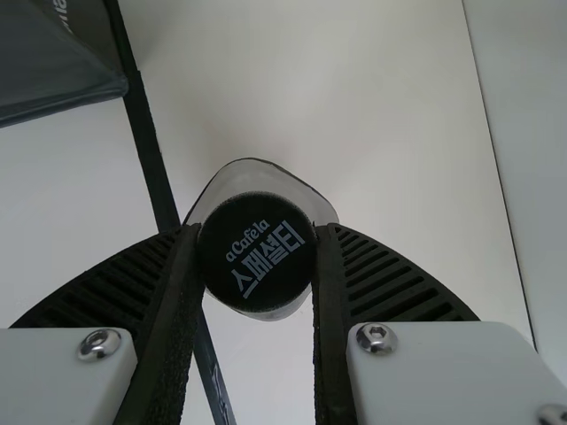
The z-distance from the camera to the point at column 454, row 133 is 324 mm.
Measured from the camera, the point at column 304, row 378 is 315 mm away.
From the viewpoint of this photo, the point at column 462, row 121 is 324 mm away.
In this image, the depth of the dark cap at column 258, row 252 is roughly 109 mm.
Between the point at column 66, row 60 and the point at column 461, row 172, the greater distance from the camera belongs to the point at column 461, row 172.
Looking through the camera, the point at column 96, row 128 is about 291 mm away.
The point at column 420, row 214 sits 322 mm from the camera.
